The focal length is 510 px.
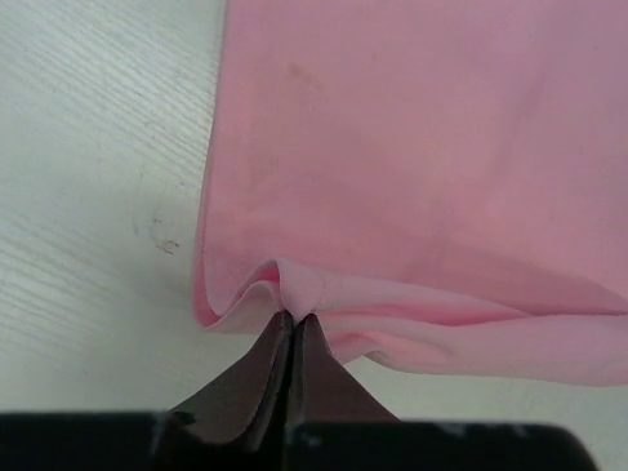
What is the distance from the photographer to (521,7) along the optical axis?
25.7cm

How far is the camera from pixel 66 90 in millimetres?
206

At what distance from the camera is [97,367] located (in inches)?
8.71

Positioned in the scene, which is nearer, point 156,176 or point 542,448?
point 542,448

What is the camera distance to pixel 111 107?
212 mm

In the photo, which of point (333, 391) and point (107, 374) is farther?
point (107, 374)

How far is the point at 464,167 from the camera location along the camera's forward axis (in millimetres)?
257

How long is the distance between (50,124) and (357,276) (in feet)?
0.478

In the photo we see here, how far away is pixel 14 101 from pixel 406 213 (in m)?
0.176

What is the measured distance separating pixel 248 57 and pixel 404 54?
74 mm

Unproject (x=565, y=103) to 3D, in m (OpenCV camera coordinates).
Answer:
(0.133, -0.070, 0.270)

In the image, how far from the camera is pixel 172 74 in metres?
0.217

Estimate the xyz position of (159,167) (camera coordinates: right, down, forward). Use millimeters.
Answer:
(-66, -29, 220)

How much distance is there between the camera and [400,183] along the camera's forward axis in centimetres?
24.9

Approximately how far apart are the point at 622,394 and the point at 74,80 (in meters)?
0.353

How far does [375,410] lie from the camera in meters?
0.078

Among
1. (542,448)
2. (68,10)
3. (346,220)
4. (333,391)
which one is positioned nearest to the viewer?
(542,448)

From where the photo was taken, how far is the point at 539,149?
26.8 centimetres

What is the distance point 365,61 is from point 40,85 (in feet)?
0.455

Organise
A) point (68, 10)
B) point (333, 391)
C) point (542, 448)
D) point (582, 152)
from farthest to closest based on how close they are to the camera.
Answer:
point (582, 152)
point (68, 10)
point (333, 391)
point (542, 448)

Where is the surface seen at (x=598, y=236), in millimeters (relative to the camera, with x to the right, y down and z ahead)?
(161, 1, 283)

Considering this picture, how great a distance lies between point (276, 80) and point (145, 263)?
0.327ft
